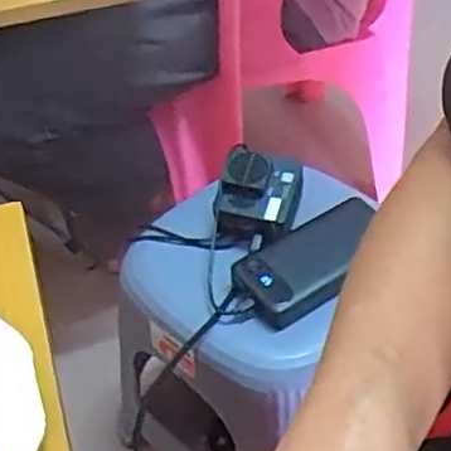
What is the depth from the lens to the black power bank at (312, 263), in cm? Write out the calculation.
Edge pixels: (235, 288), (374, 209)
Actual span across the line of sight ≈ 14.7 cm
Span in the image = √((374 - 235)² + (288 - 209)²) = 160 px
Focal length ≈ 730 px
Distance = focal length × actual span / span in the image = 730 × 14.7 / 160 = 67.1 cm
